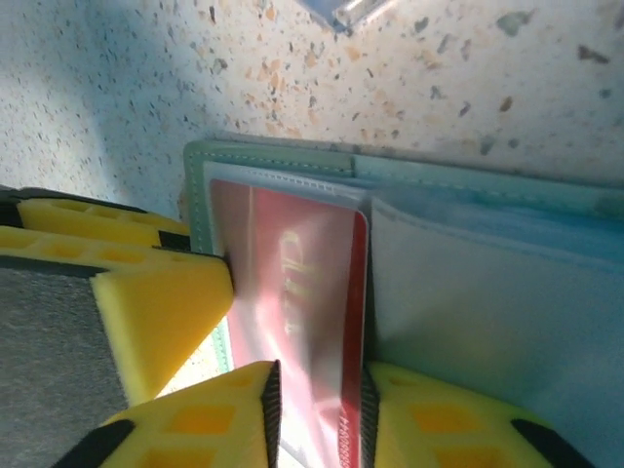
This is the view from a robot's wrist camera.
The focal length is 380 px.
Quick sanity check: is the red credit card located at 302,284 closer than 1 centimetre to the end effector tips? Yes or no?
No.
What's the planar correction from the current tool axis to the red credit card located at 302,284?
0.4 cm to the left, 2.2 cm up.
